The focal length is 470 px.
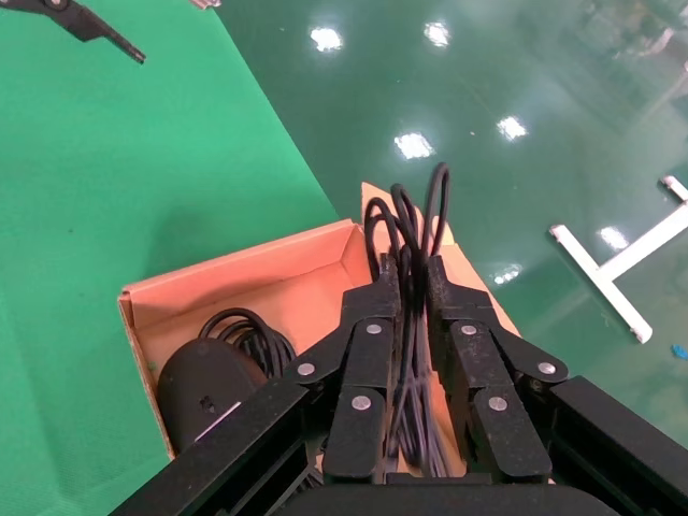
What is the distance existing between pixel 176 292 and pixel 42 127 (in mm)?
206

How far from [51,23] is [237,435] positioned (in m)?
0.53

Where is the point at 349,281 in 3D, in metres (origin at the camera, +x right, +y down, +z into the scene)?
(0.006, 0.020, 0.398)

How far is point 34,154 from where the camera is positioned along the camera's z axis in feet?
1.25

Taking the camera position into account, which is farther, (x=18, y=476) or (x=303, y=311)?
(x=303, y=311)

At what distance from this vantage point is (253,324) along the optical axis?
1.126 feet

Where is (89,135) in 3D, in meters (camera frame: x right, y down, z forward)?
(-0.211, -0.102, 0.408)

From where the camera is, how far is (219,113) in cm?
47.2

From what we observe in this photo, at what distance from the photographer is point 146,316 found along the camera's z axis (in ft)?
1.02

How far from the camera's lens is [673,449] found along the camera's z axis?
0.243 feet

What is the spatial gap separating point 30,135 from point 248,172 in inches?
6.67

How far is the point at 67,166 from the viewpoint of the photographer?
38.4 centimetres

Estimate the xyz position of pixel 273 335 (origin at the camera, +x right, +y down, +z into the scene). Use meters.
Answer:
(-0.050, 0.056, 0.341)

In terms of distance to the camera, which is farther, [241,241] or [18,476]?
[241,241]

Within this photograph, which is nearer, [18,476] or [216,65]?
[18,476]

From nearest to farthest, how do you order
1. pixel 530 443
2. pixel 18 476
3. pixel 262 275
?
1. pixel 530 443
2. pixel 18 476
3. pixel 262 275

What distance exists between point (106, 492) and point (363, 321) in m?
0.24

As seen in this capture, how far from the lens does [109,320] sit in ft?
1.07

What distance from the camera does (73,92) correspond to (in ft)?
1.41

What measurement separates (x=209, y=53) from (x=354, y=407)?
0.52 meters

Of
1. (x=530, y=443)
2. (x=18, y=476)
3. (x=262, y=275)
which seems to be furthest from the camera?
(x=262, y=275)

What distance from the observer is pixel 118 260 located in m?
0.35
